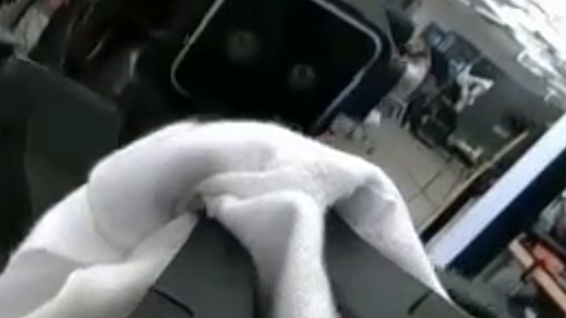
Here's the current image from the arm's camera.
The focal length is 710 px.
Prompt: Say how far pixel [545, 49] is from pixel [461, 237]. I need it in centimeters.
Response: 358.7

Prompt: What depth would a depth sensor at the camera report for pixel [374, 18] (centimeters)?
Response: 18.4

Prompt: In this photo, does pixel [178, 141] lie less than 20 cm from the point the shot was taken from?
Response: Yep

